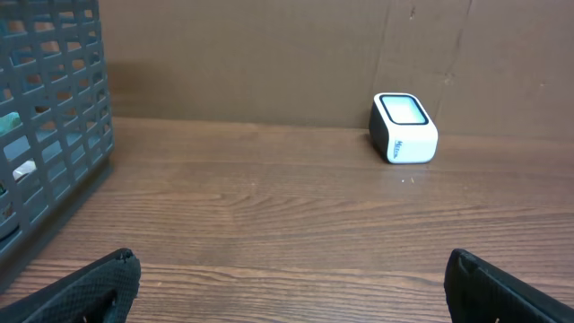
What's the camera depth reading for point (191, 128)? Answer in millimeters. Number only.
569
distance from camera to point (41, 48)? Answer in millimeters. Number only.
251
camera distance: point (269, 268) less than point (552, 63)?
Yes.
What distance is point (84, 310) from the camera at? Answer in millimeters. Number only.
71
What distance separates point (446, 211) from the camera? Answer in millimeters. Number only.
382
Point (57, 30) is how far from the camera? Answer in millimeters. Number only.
268
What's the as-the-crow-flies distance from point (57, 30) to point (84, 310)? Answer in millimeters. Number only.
301
